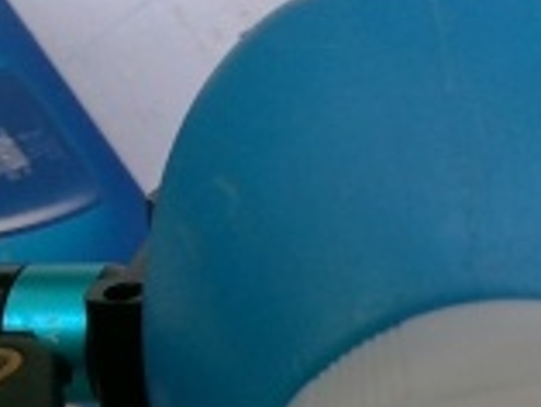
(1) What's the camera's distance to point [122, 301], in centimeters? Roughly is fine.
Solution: approx. 10 cm
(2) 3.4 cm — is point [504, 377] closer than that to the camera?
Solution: no
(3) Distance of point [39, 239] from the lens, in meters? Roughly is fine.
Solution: approx. 0.28 m
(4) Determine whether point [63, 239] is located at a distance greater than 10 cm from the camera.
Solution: yes
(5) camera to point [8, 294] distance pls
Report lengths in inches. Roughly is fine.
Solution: approx. 4 in
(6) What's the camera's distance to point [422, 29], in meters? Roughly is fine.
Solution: approx. 0.09 m
